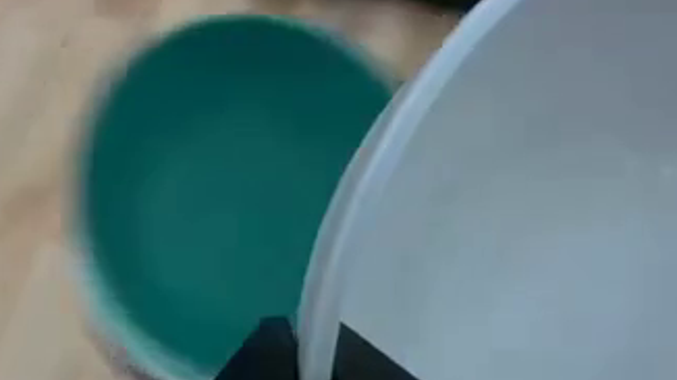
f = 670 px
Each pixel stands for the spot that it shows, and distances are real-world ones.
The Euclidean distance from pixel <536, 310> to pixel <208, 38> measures 19 cm.
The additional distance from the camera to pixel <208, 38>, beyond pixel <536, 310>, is 14 cm.
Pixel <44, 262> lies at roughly 45 cm from the camera.
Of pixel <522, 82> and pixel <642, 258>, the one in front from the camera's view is pixel <522, 82>.
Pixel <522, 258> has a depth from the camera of 14 cm.
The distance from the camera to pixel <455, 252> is 13 cm.
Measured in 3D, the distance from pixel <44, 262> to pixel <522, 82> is 41 cm.
